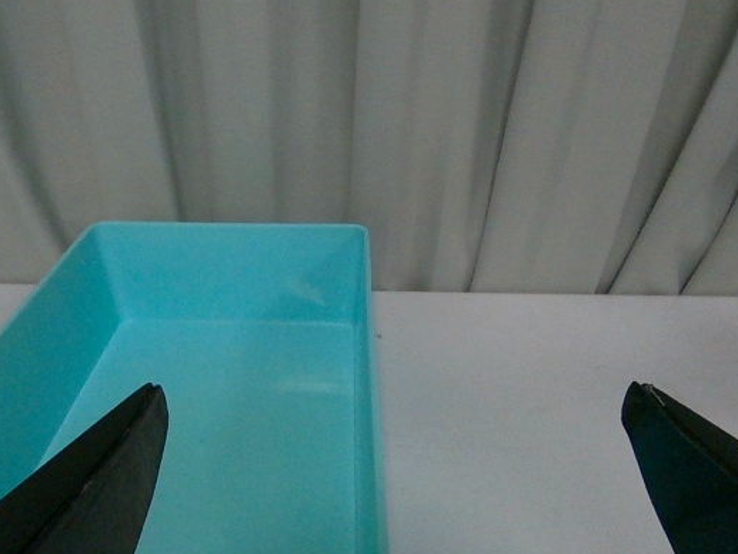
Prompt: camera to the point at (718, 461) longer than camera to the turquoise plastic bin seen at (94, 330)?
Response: Nope.

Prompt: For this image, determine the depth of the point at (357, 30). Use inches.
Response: The distance from the camera to the point at (357, 30) is 18 inches.

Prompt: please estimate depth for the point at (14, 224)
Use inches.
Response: The camera is separated from the point at (14, 224) by 21 inches.

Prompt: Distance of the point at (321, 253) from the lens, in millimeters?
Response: Measured from the camera, the point at (321, 253) is 492 millimeters away.

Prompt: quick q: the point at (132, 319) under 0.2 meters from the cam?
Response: Nope.

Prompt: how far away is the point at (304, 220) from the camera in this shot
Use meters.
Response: In this image, the depth of the point at (304, 220) is roughly 0.54 meters.

